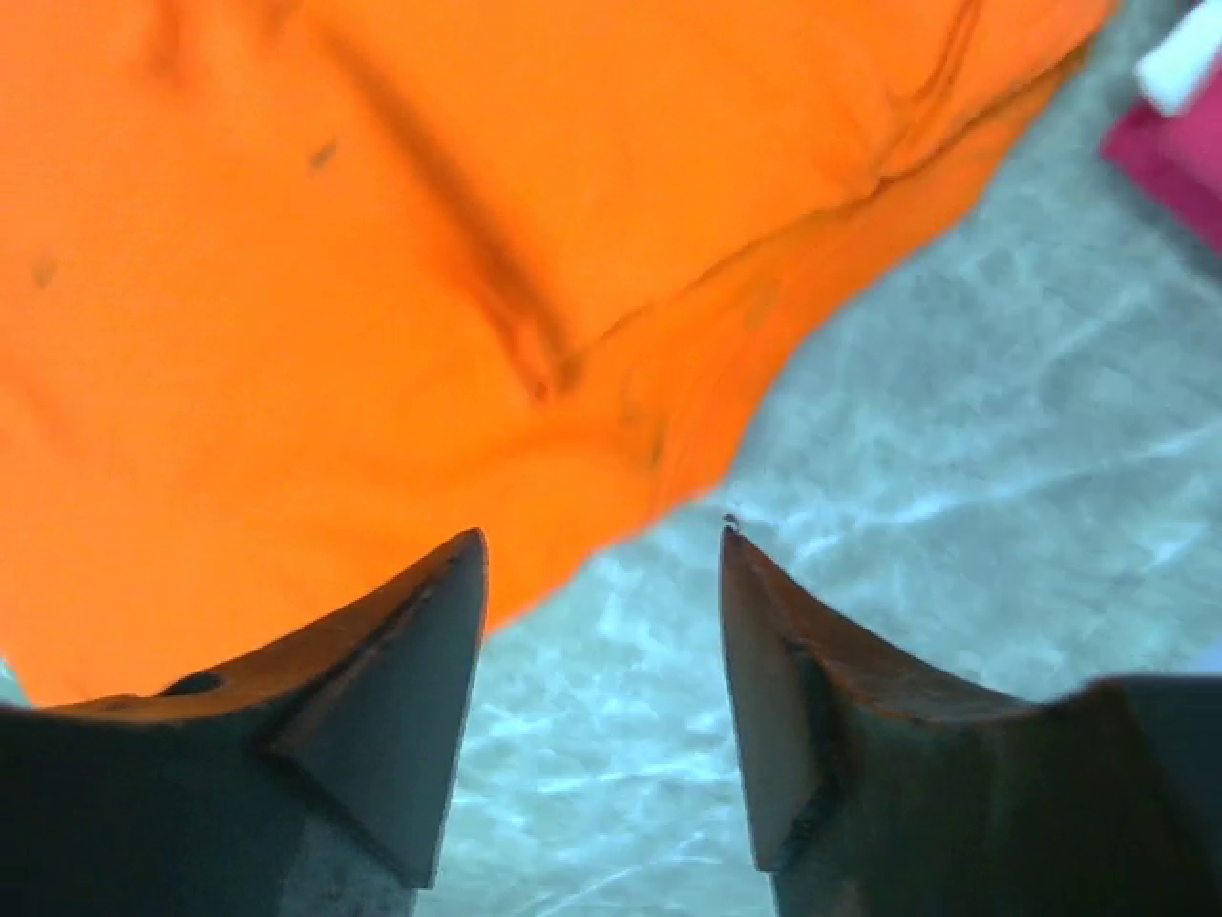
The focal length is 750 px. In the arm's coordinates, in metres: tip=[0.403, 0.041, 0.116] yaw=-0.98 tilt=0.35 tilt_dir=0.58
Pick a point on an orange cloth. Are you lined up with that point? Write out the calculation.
Orange cloth: at (371, 277)
Where the gripper would land: (612, 342)
Gap right in the image: about -0.075 m
Gap up in the image: about 0.021 m
Image right, in the arm's axes = (cos(yaw), sin(yaw)) = (cos(-0.98), sin(-0.98)) = (0.557, -0.830)
Image up, in the arm's axes = (-sin(yaw), cos(yaw)) = (0.830, 0.557)
Move = gap right * image right + gap up * image up = -0.075 * (0.557, -0.830) + 0.021 * (0.830, 0.557) = (-0.024, 0.074) m
New position = tip + move = (0.403, 0.041) + (-0.024, 0.074) = (0.379, 0.115) m
Distance to move = sqrt((-0.024)^2 + 0.074^2) = 0.078 m
Lined up (within 0.02 m)? 0.078 >= 0.02, so no
